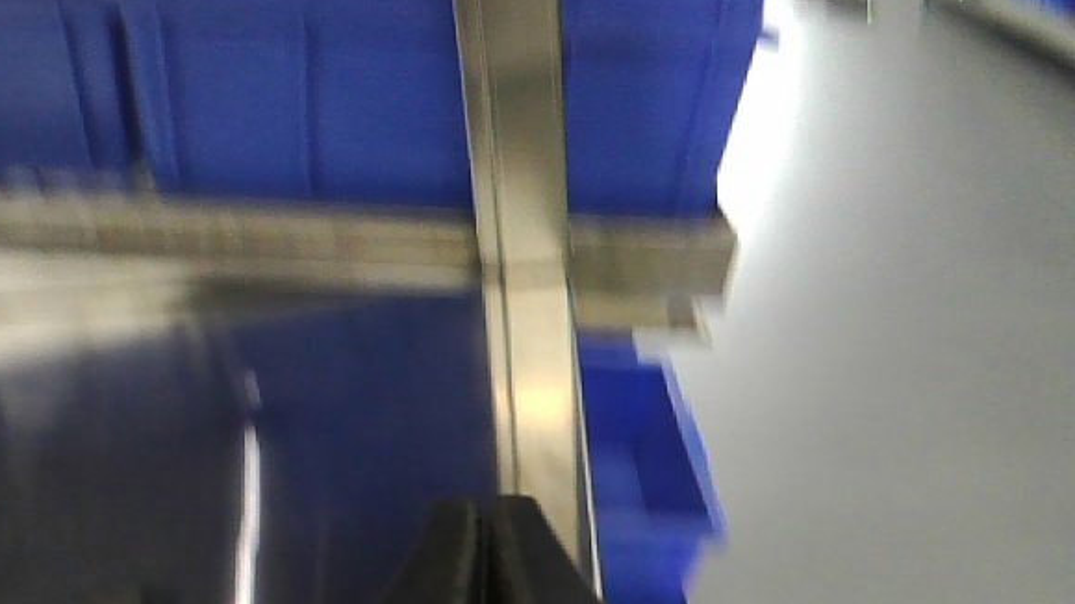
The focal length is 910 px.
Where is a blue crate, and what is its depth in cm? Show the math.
Pixel: (2, 84)
Opposite edges: (9, 0), (9, 169)
Apparent size = 169 - 0 = 169 px
Physical size ~ 13.8 cm
Distance = focal length * physical size / apparent size = 910 * 13.8 / 169 = 74.3 cm
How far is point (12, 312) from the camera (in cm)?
65.1
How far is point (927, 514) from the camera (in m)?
1.629
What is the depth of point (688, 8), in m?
0.638
